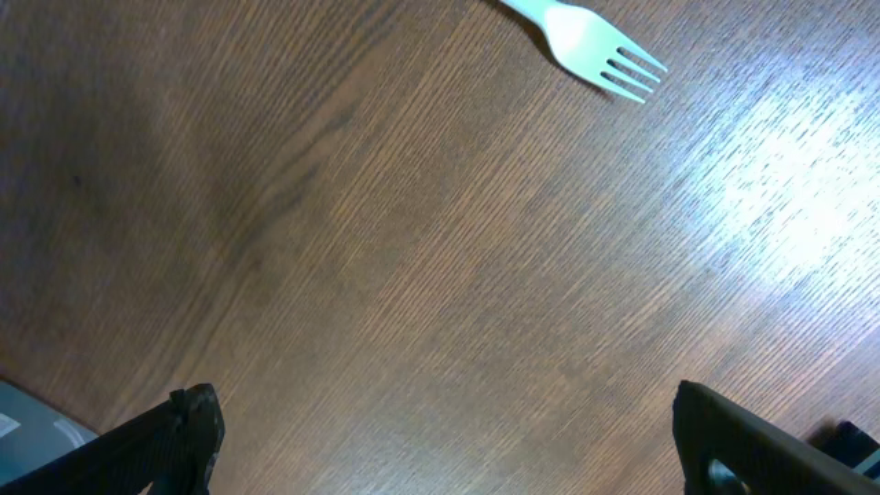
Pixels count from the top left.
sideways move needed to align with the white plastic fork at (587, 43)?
right by 0.069 metres
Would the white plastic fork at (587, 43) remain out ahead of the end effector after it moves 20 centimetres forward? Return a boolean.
false
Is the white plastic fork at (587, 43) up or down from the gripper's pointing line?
up
